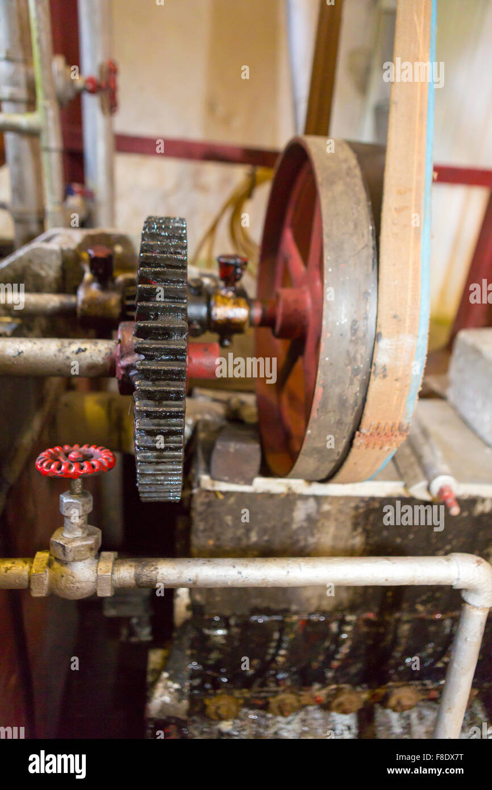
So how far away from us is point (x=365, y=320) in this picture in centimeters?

74.7

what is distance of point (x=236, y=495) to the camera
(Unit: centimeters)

91.7

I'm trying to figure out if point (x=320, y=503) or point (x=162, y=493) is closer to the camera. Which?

point (x=162, y=493)

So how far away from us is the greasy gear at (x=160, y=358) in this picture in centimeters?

65.4

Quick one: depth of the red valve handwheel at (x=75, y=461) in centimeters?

65.7

